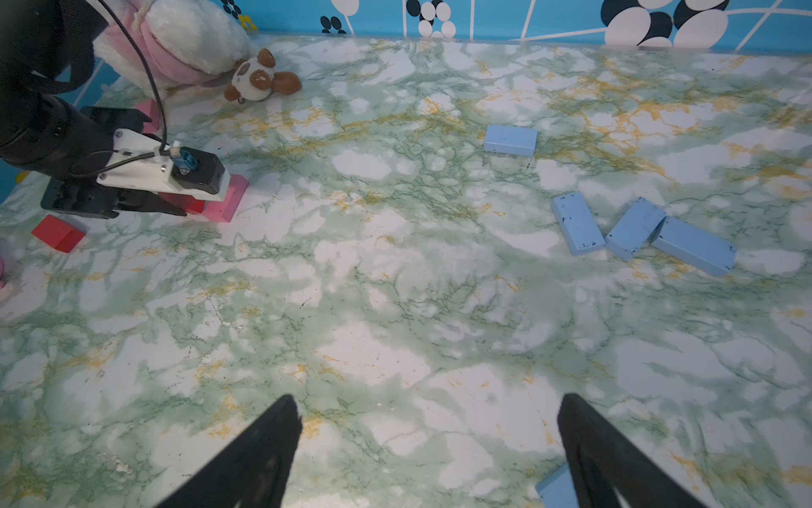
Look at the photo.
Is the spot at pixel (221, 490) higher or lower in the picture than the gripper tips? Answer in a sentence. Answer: In the picture, the spot at pixel (221, 490) appears lower than the gripper tips.
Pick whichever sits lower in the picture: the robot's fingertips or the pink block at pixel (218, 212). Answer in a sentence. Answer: The robot's fingertips are lower in the picture.
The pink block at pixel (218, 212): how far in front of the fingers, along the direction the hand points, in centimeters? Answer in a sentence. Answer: Measured along the approach axis, the fingertips are short of the pink block at pixel (218, 212) by 26.4 cm.
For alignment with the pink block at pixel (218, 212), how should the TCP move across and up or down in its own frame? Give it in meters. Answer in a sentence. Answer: In the gripper's own frame, pointing the fingers straight at the pink block at pixel (218, 212) calls for a shift of 0.252 m to the left and 0.030 m down.
